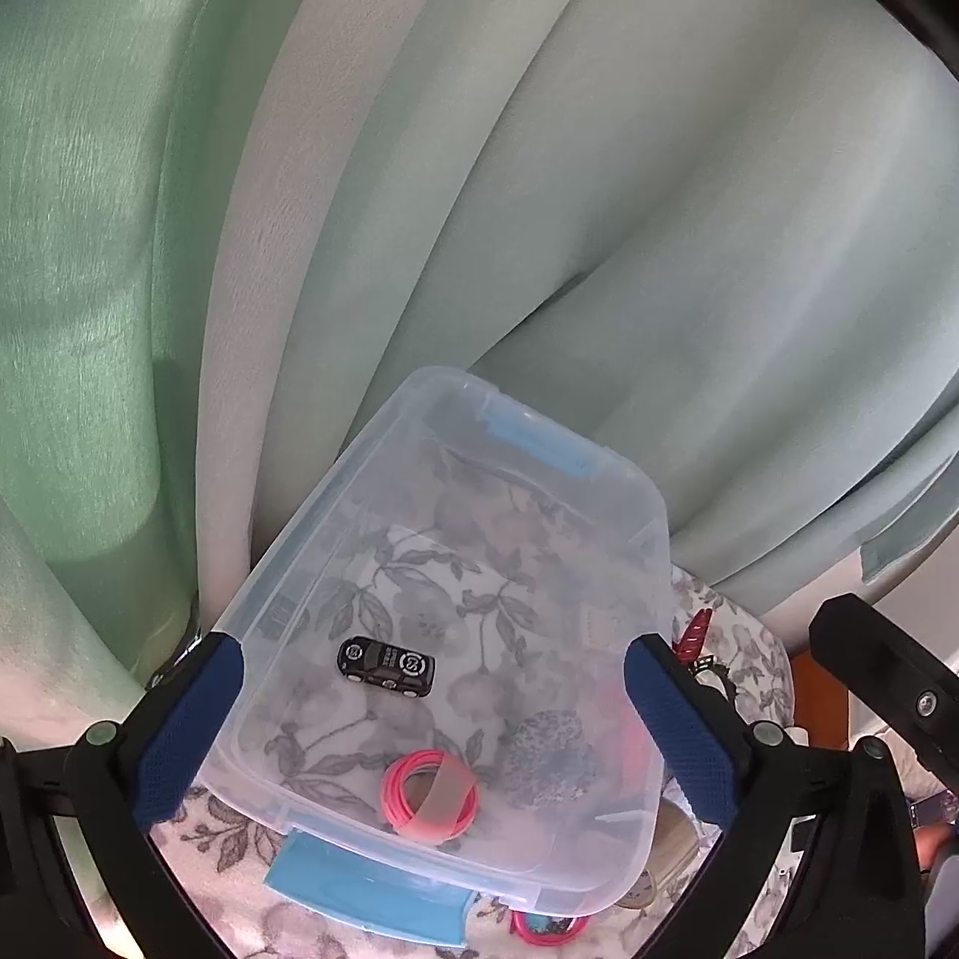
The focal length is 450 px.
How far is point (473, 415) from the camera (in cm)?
30.5
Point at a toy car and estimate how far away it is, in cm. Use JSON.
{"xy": [387, 666], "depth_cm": 30.4}
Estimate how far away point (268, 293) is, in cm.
15.5
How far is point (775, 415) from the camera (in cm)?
27.8
